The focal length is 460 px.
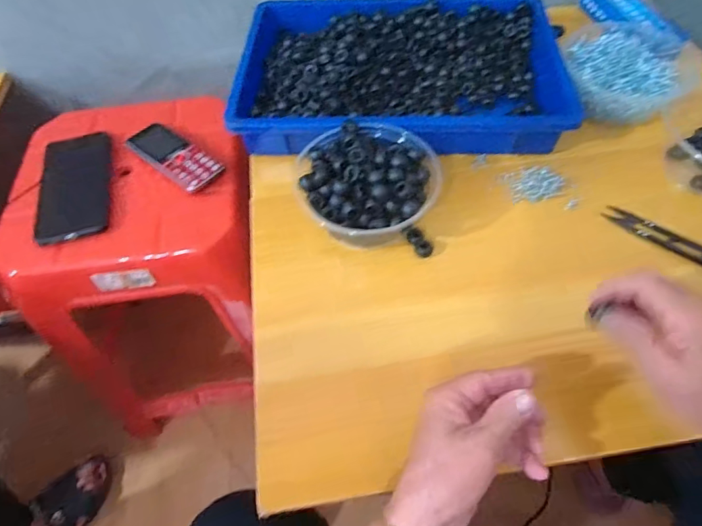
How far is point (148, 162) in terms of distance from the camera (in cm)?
56.4

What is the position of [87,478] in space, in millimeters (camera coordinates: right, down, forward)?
(-454, 370, 819)

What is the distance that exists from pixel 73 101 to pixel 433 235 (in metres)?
0.59

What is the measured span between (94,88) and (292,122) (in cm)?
38.1

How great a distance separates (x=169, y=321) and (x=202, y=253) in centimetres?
38.2

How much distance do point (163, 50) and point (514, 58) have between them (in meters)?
0.48

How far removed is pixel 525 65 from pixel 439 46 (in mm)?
110

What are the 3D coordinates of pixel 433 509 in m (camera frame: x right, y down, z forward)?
(0.050, 0.150, 0.288)

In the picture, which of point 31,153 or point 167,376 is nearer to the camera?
point 31,153

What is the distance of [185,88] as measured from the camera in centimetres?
69.5

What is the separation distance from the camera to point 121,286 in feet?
1.78

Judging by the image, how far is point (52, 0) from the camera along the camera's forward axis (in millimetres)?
597

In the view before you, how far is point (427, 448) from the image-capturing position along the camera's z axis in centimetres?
30.2

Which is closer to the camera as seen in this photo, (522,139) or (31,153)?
(522,139)

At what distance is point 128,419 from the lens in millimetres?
859

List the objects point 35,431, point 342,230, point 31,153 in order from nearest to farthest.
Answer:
point 342,230 < point 31,153 < point 35,431

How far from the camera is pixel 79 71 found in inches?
26.27

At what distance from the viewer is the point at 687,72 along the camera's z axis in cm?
54.1

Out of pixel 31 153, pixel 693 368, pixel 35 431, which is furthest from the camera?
pixel 35 431

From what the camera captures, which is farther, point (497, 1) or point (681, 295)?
point (497, 1)

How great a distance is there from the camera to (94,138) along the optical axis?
0.59 meters

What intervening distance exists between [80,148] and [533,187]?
54.5cm

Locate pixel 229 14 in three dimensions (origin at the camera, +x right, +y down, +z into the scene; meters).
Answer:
(-0.168, -0.343, 0.631)
